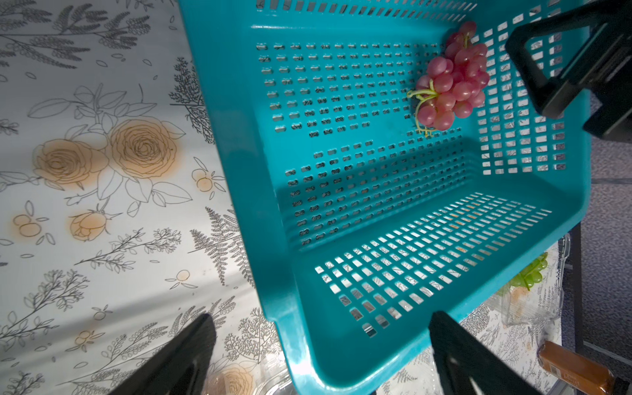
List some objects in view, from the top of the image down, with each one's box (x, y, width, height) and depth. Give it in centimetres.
teal plastic basket: [180, 0, 410, 395], 24.0 cm
red grape bunch: [407, 21, 83, 116], 25.2 cm
clear plastic container: [486, 234, 84, 91], 39.9 cm

